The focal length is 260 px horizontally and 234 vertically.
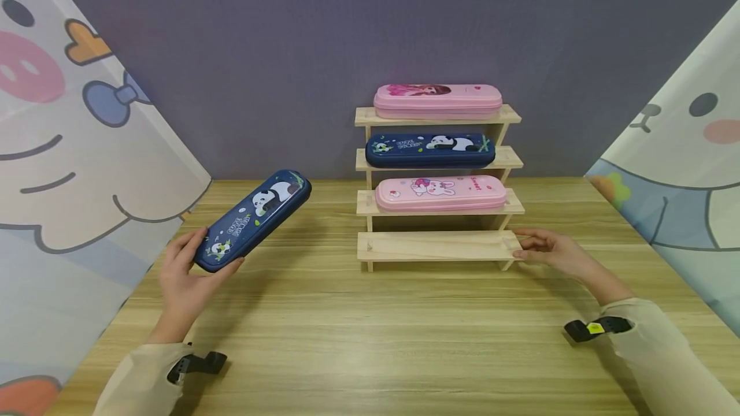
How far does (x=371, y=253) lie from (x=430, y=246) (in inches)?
4.32

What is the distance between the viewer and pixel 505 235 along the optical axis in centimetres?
48.8

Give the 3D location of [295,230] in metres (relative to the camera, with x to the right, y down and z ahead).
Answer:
(-0.169, 0.054, 0.576)

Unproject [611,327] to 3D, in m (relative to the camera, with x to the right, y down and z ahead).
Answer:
(0.319, 0.177, 0.348)

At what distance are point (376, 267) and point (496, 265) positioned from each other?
0.229m

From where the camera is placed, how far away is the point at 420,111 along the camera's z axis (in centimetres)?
45.1

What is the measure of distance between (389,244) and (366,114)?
0.273m

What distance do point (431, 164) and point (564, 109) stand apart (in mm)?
335

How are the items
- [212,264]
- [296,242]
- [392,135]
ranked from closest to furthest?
[212,264] < [392,135] < [296,242]

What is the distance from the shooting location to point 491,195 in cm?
43.2

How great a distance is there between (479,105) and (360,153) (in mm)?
223

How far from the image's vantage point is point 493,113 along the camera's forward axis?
454 millimetres

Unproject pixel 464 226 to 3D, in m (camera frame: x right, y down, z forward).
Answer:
(0.191, 0.043, 0.538)

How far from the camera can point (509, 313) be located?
17.21 inches

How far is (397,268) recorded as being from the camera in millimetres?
503

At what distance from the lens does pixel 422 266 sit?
0.503m

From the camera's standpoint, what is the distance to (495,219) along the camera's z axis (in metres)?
0.517

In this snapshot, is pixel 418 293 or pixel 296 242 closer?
pixel 418 293

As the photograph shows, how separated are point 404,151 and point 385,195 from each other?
0.087 metres

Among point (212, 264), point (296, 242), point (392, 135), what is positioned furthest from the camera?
point (296, 242)

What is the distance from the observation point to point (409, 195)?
43.6 cm

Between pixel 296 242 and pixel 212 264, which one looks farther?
pixel 296 242

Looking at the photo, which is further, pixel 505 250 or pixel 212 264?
pixel 505 250
